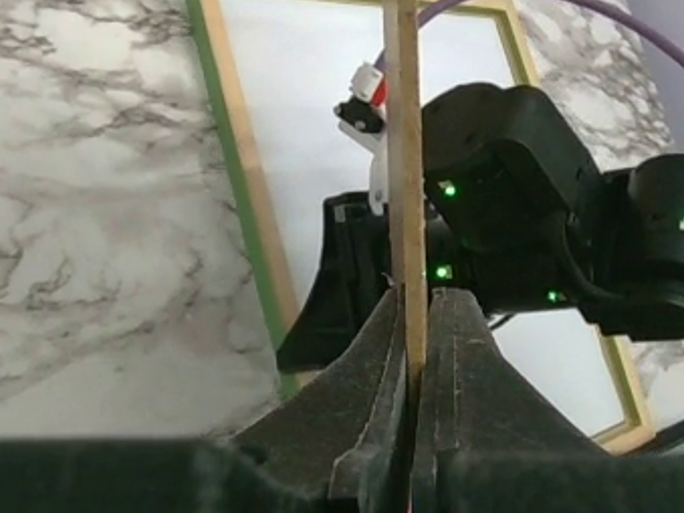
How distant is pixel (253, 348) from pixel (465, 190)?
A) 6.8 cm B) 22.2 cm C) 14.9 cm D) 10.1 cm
B)
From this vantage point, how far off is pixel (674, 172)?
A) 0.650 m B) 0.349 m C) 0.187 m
B)
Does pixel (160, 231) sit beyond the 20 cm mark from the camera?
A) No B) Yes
B)
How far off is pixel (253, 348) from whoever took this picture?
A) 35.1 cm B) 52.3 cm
B)
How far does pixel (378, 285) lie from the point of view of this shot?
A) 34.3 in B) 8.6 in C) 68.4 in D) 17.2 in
D)
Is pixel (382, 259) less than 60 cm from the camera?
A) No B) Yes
B)
